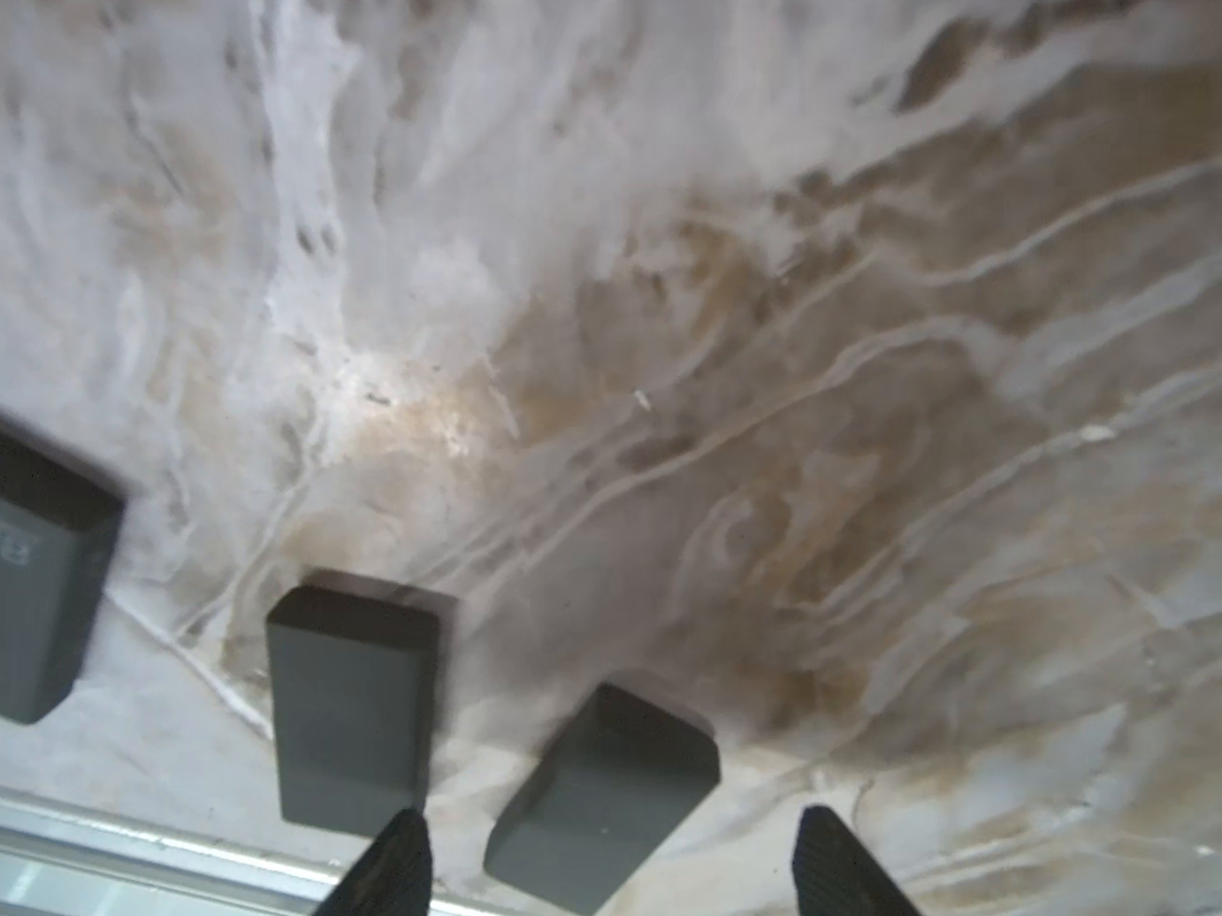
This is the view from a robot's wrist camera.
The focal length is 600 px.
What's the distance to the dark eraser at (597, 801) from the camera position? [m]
0.10
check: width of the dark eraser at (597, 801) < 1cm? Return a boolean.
false
